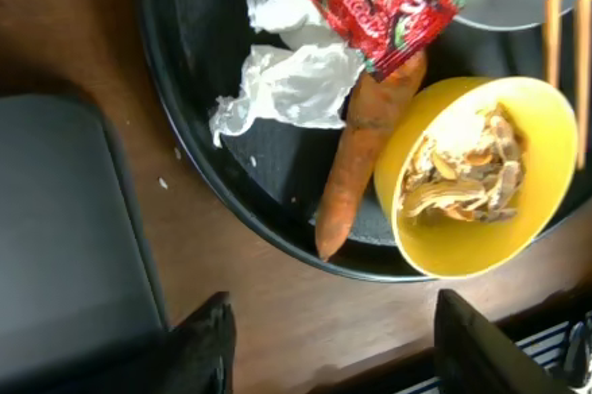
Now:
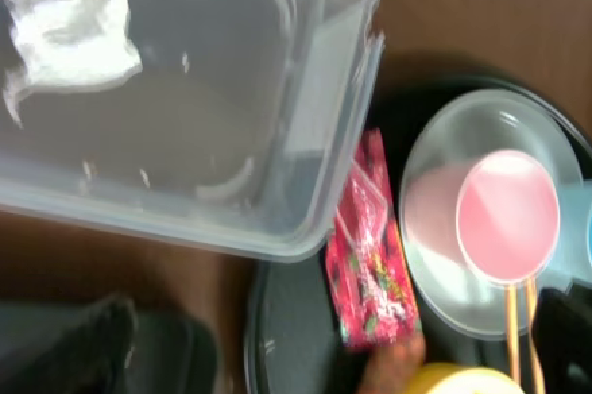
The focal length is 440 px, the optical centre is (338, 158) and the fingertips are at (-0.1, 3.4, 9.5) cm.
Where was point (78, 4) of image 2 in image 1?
out of view
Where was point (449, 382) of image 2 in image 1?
[467, 97]
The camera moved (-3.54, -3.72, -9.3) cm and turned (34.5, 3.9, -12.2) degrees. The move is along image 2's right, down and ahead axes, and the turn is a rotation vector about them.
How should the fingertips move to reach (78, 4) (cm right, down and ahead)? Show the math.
Same point in image 1: out of view, so can't triangulate
Depth ≈ 22.3 cm
Right of the camera ≈ -13.3 cm
Down from the camera ≈ -7.9 cm
From the fingertips = (right, down, depth) − fingertips = (-13.3, -7.9, 22.3) − (-0.1, 3.4, 9.5) = (-13.2, -11.3, 12.8) cm
Would closing now pinch that exact spot? no
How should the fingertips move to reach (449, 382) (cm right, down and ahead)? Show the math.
Same point in image 1: (467, 97)
Lens distortion: small, but the shift is too small to rely on once the turn is undone
Depth ≈ 28.8 cm
Right of the camera ≈ 7.4 cm
Down from the camera ≈ 14.8 cm
From the fingertips = (right, down, depth) − fingertips = (7.4, 14.8, 28.8) − (-0.1, 3.4, 9.5) = (7.5, 11.4, 19.3) cm
Would closing now pinch that exact spot? no
